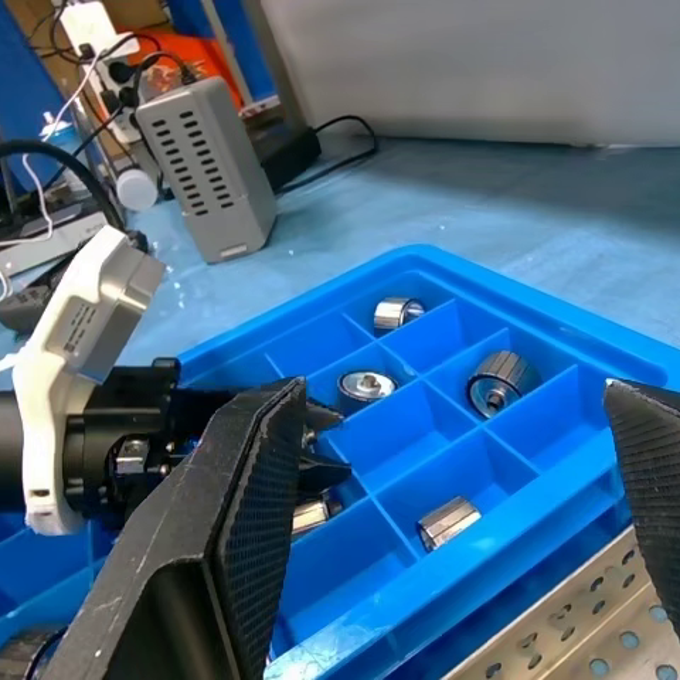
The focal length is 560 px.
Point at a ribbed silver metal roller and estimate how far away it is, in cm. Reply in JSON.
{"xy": [505, 376], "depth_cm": 27.1}
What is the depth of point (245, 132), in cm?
64.3
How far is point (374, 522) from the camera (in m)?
0.223
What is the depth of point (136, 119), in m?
0.552
